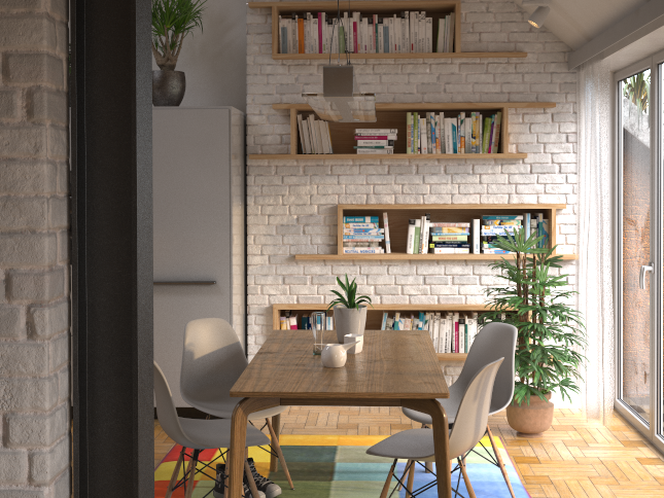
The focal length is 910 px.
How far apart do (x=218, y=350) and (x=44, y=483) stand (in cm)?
289

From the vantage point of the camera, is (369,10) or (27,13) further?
(369,10)

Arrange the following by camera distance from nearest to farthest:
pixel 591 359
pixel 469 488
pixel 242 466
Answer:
pixel 242 466
pixel 469 488
pixel 591 359

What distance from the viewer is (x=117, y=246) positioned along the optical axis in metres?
1.95

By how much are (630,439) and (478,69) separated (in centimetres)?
254

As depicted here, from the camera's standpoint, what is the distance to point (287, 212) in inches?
245

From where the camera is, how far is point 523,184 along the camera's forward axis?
20.1 ft

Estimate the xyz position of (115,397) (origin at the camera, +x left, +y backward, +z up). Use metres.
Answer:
(0.46, -1.98, -0.32)

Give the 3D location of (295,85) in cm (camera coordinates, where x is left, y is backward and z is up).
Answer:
(25, -616, 111)

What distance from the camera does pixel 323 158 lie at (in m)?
6.15

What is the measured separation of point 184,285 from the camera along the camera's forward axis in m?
5.79

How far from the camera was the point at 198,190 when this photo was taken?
18.8 feet

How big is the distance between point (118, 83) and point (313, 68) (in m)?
4.32

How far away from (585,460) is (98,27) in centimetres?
397

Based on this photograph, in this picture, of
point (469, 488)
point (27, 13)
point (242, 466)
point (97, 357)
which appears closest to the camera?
point (27, 13)

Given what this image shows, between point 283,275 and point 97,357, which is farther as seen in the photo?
point 283,275

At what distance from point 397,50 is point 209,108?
1.38m

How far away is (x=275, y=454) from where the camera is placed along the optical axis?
4786mm

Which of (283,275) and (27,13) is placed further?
(283,275)

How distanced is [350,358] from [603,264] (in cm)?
220

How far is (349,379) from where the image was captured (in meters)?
3.55

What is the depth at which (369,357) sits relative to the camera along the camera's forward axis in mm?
3992

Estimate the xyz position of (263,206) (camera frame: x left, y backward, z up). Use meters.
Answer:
(0.47, -6.23, 0.29)
